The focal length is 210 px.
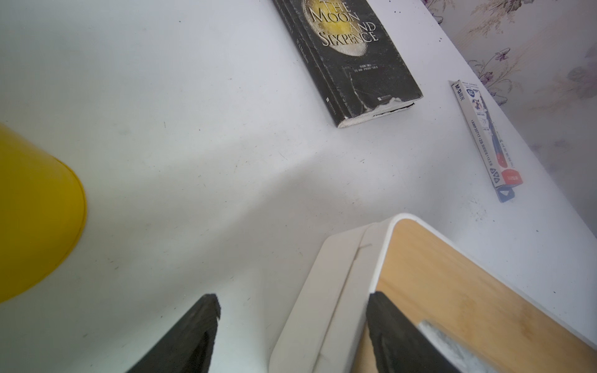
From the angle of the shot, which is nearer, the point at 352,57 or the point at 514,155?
the point at 352,57

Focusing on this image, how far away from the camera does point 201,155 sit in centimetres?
18.1

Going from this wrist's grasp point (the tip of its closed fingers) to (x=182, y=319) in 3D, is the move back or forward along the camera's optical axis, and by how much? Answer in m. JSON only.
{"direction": "back", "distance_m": 0.019}

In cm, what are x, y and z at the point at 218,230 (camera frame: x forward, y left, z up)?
(16.7, 6.1, -3.4)

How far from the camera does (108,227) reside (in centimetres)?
14.3

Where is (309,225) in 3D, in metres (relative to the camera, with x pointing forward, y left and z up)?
(0.196, -0.013, -0.036)

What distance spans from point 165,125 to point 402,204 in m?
0.254

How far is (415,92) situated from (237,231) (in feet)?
0.939

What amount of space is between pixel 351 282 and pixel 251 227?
9.4 centimetres

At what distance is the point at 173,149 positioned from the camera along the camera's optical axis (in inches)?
6.87

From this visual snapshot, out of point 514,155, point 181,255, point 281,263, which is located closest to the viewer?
point 181,255

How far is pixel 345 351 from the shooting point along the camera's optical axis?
9.0cm

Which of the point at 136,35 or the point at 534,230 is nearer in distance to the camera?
the point at 136,35

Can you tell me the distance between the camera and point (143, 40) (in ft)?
0.640

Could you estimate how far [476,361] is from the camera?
0.111 m

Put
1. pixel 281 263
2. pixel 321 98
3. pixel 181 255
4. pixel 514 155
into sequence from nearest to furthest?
pixel 181 255, pixel 281 263, pixel 321 98, pixel 514 155

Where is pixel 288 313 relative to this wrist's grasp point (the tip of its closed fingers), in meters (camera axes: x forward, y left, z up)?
(0.070, 0.005, -0.046)

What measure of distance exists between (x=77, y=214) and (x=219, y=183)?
89 millimetres

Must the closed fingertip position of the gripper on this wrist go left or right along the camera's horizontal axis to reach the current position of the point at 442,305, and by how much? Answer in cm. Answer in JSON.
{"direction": "right", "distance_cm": 7.9}

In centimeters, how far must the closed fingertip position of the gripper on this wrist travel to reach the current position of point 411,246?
6.9

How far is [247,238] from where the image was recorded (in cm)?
17.3

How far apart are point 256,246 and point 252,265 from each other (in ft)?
0.046

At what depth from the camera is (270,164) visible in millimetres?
201

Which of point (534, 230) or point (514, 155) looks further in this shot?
point (514, 155)

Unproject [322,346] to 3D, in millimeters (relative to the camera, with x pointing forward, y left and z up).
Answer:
(105, -14, -77)

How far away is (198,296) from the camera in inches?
5.88

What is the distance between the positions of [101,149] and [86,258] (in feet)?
0.241
